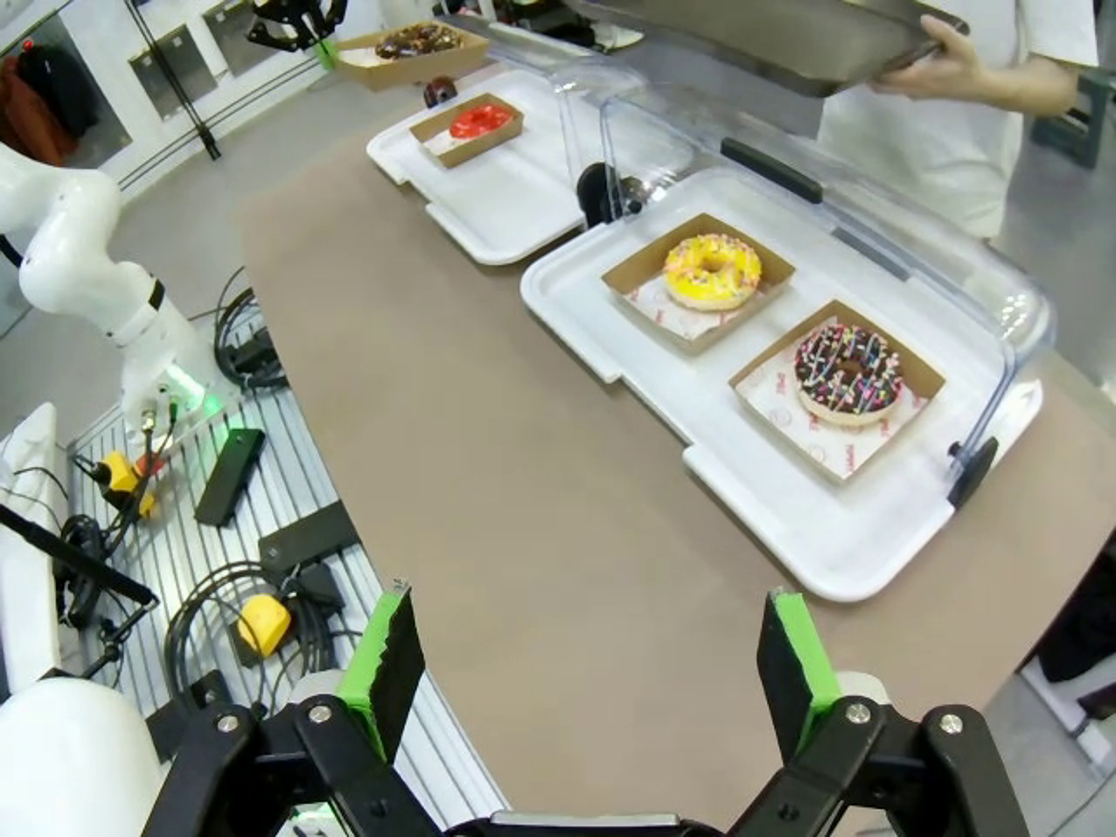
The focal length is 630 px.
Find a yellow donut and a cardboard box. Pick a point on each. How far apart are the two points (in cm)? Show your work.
Yellow donut: pixel (710, 271), depth ≈ 58.9 cm
Cardboard box: pixel (637, 279), depth ≈ 62.1 cm
Gap across the image ≈ 6.8 cm
Depth gap = 62.1 − 58.9 = 3.2 cm
Straight-line distance = √(gap across the image² + depth gap²) = √(6.8² + 3.2²) = 7.5 cm
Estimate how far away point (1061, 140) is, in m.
1.901
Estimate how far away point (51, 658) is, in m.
0.613
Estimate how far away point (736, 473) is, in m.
0.487
